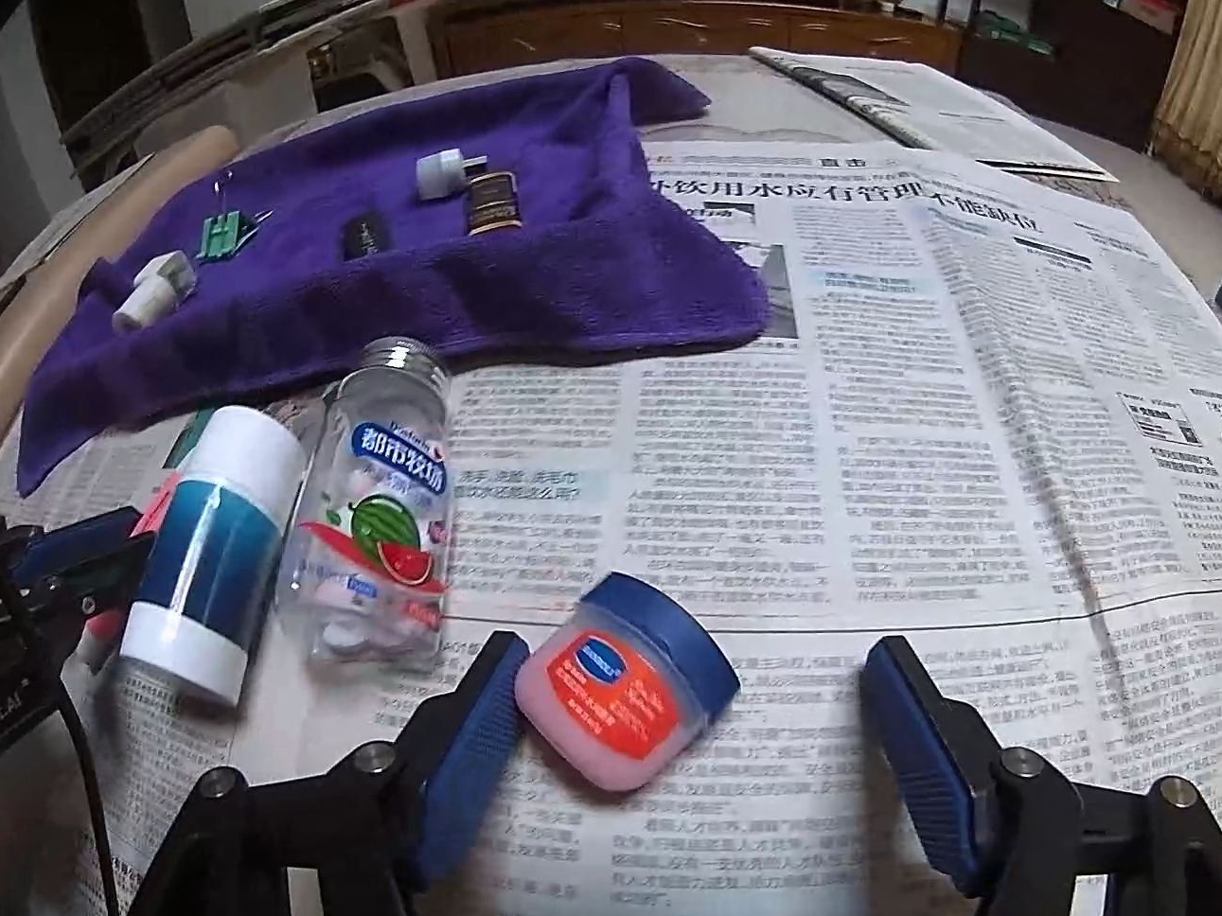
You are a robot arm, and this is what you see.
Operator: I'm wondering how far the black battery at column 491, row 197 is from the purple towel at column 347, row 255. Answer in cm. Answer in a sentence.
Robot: The segment joining the purple towel at column 347, row 255 and the black battery at column 491, row 197 has a length of 7 centimetres.
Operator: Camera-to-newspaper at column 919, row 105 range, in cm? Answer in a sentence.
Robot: Judging by eye, the newspaper at column 919, row 105 is 35 centimetres from the camera.
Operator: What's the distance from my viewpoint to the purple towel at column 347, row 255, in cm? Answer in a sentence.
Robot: The scene depth at the purple towel at column 347, row 255 is 20 centimetres.
